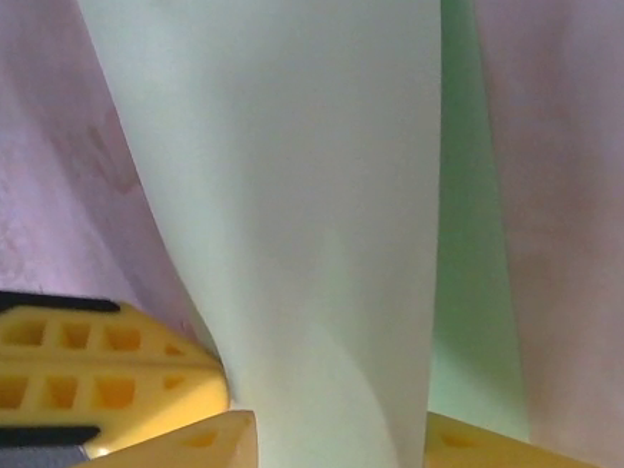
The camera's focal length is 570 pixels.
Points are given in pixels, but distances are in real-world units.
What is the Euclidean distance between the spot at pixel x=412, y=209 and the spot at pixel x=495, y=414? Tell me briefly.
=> The distance is about 3.5 centimeters.
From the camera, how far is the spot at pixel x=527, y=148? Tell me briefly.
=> Estimated at 6.9 centimeters.
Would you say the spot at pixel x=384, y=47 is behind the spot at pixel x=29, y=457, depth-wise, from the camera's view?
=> No
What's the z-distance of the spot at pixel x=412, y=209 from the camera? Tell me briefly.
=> Maybe 8.7 centimeters.
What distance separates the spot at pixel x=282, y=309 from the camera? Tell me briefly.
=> 12.3 centimeters from the camera.
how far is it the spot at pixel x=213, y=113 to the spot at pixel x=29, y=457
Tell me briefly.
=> Looks like 8.1 centimeters.
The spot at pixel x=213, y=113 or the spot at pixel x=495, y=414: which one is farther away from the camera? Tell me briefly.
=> The spot at pixel x=213, y=113 is further.
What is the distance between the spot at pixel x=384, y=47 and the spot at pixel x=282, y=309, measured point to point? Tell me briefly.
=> Just about 6.2 centimeters.
